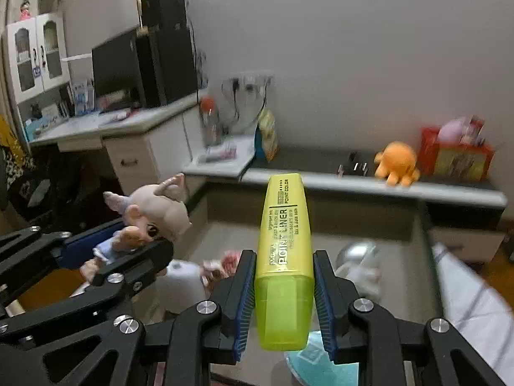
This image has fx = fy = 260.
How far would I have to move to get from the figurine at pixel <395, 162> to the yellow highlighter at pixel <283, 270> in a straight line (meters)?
0.950 m
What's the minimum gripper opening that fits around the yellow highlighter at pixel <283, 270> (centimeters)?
2.4 cm
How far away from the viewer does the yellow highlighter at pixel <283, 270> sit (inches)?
4.0 in
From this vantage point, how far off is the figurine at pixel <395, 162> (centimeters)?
93.0 cm
